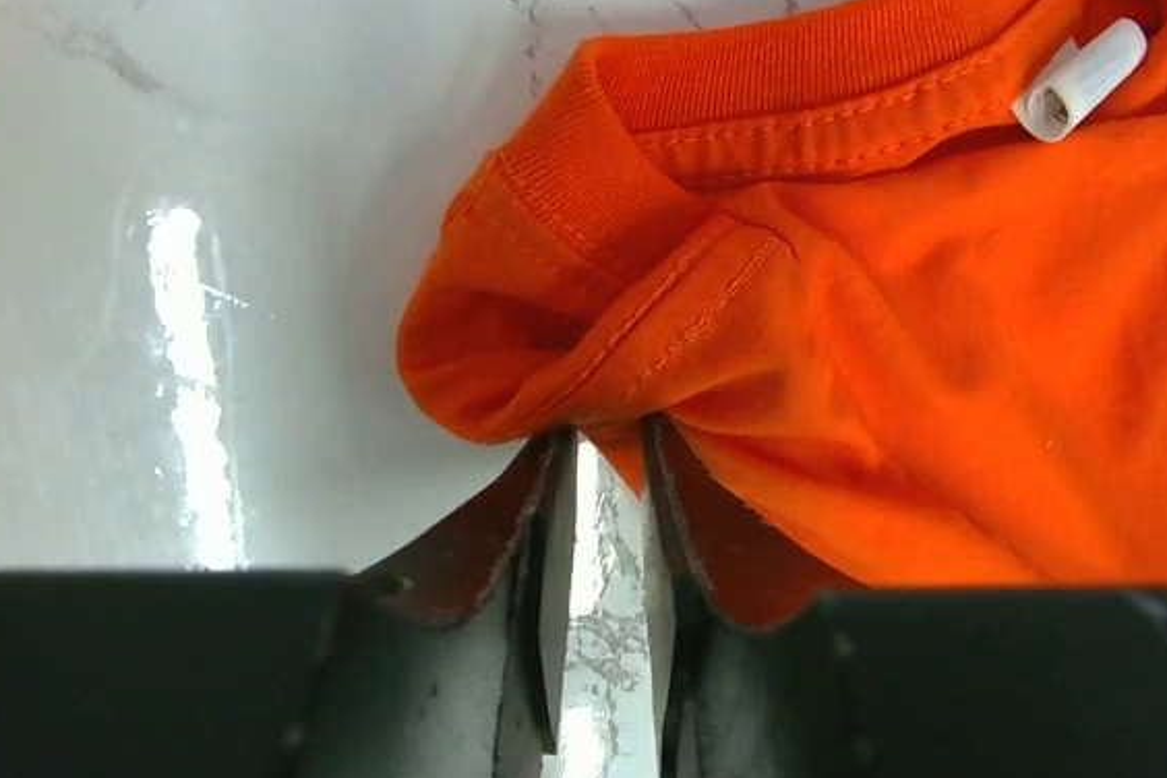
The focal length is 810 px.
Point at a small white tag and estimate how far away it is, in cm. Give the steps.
Position in the image: (1079, 81)
Edges: (1027, 129), (1132, 23)
Apparent span = sqrt((1132 - 1027)^2 + (129 - 23)^2) = 149 px
Actual span: about 2.5 cm
Depth = focal length * actual span / apparent span = 810 * 2.5 / 149 = 13.6 cm
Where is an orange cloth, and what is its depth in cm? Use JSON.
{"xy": [963, 346], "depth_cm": 15.6}
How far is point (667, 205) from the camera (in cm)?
13.2
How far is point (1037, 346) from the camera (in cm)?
16.4
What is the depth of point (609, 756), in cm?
18.2
